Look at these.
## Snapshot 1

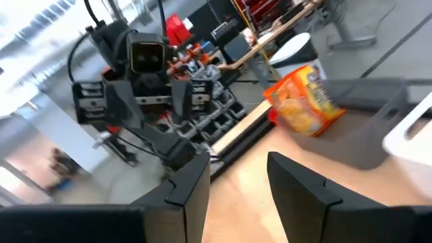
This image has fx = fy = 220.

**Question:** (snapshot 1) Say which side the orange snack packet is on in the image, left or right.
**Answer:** right

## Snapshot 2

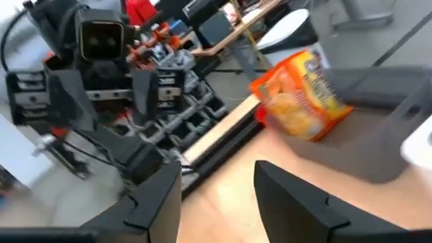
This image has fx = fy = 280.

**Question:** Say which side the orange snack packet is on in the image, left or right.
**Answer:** right

